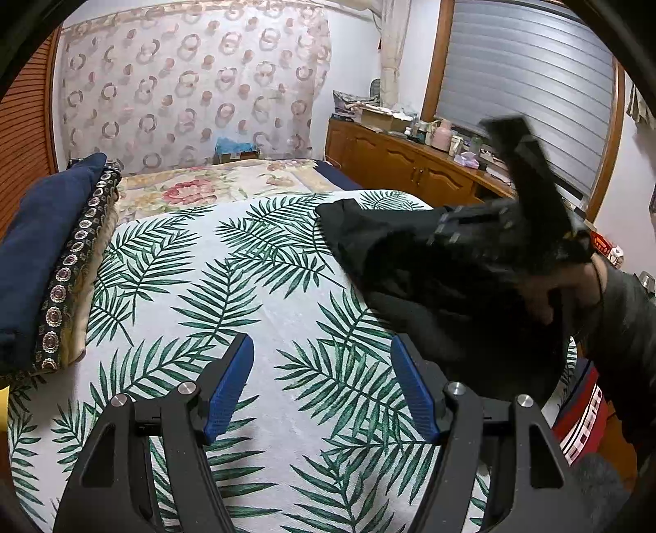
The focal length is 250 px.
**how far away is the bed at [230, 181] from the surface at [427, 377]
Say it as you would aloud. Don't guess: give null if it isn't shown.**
Fifty inches

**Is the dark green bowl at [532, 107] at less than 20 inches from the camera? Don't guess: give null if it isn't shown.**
null

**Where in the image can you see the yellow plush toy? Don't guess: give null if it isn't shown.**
null

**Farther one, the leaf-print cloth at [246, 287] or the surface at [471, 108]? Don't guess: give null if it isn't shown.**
The surface at [471, 108]

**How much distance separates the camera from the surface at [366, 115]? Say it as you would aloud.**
Seventy inches

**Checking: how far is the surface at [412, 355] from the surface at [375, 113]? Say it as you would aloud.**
Eighty-four inches

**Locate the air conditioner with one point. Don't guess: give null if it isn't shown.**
null

